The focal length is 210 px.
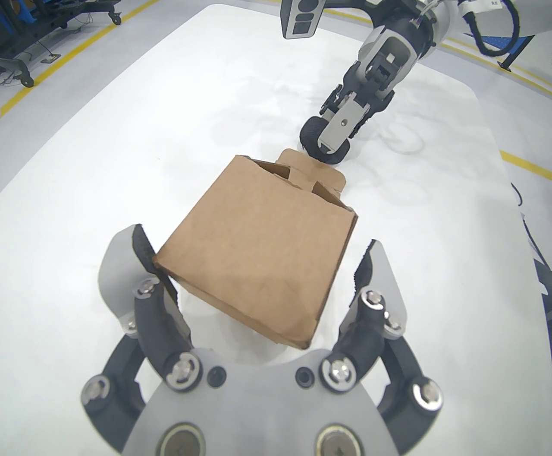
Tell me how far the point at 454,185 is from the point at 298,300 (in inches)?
12.09

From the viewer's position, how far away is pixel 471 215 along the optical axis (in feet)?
0.80

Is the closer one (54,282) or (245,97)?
(54,282)

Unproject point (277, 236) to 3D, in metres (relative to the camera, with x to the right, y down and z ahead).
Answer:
(0.007, 0.003, 0.108)

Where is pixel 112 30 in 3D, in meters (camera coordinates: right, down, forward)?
(-1.270, -1.681, 1.553)

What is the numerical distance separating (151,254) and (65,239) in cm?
14.6

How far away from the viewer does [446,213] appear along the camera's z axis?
0.24 metres

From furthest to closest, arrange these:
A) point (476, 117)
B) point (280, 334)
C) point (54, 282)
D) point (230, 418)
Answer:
point (476, 117), point (54, 282), point (280, 334), point (230, 418)

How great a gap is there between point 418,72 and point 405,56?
1.079ft

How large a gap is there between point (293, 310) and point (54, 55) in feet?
8.13

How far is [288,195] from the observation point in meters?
0.12

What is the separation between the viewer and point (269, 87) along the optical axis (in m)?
0.30

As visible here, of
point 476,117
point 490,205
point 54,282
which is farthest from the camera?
point 476,117

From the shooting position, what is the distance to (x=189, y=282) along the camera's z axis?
9.5cm

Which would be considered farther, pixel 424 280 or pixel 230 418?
pixel 424 280

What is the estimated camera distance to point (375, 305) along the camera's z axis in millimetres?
80

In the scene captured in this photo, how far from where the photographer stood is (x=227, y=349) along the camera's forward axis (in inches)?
6.04

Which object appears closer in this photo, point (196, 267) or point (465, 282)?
point (196, 267)

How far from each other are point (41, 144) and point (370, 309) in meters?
1.59

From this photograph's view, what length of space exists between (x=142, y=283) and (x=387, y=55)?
10.26 inches

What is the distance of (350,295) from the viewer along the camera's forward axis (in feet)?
0.60

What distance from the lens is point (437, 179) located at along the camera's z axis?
0.26m

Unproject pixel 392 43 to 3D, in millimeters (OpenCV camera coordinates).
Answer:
(115, -168, 171)
